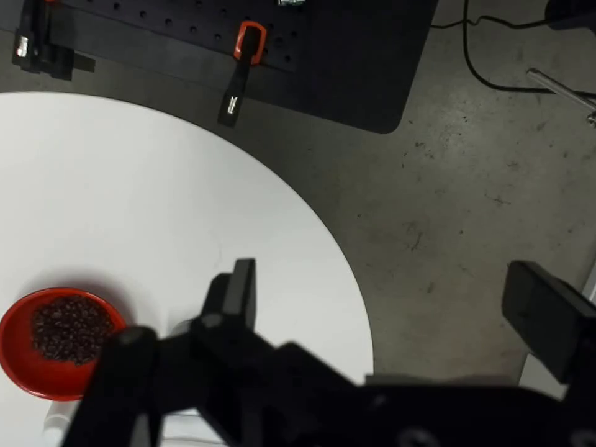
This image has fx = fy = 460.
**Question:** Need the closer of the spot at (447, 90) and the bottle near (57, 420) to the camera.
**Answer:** bottle near (57, 420)

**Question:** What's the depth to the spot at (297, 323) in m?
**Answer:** 0.685

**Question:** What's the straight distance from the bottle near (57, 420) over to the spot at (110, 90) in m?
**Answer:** 1.009

